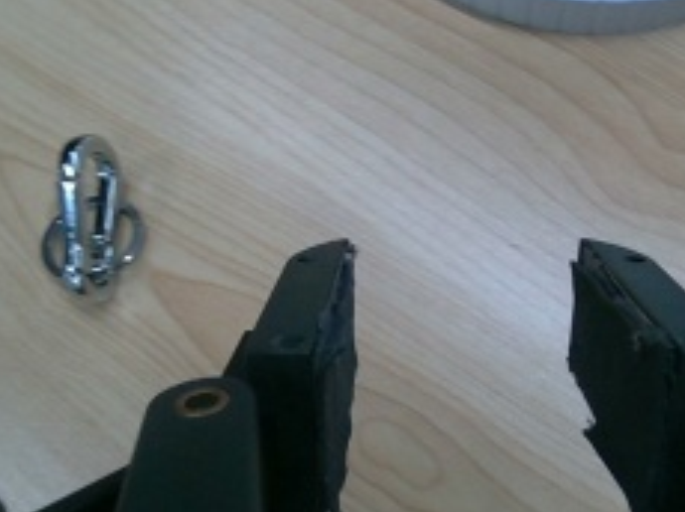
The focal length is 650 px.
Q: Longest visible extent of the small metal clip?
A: Around 0.05m, longest side.
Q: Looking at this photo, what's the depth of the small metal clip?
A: I'd estimate 0.18m.
